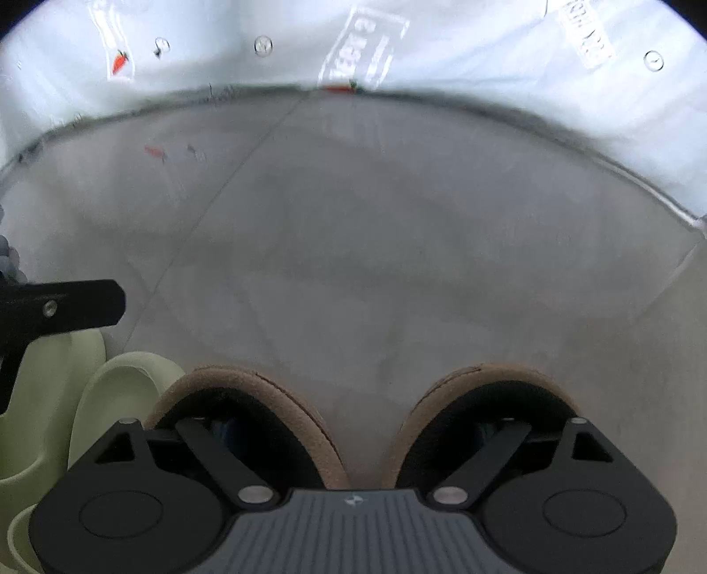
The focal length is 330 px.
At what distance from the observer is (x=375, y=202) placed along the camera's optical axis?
213 millimetres

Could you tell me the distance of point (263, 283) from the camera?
184mm

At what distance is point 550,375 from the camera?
0.504 feet

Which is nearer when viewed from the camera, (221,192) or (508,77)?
(221,192)

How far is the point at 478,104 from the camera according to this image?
298 millimetres

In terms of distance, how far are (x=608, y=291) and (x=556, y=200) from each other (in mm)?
89

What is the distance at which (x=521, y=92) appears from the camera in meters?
0.322

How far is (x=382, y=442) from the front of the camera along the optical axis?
5.61 inches

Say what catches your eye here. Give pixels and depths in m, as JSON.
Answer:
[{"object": "floor", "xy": [354, 265], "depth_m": 0.188}]

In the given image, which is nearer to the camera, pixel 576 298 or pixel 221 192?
pixel 576 298

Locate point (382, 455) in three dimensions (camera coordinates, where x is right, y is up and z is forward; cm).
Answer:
(1.3, -5.8, 14.0)

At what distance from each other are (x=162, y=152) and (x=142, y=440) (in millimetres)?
328

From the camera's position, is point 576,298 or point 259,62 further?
point 259,62

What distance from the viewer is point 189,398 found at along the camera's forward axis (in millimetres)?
91

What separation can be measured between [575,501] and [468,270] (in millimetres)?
154

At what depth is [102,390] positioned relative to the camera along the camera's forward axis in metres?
0.155

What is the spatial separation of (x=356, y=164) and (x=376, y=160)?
16 millimetres

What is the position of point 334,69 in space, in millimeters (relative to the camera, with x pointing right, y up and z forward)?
(-27, 352, 348)
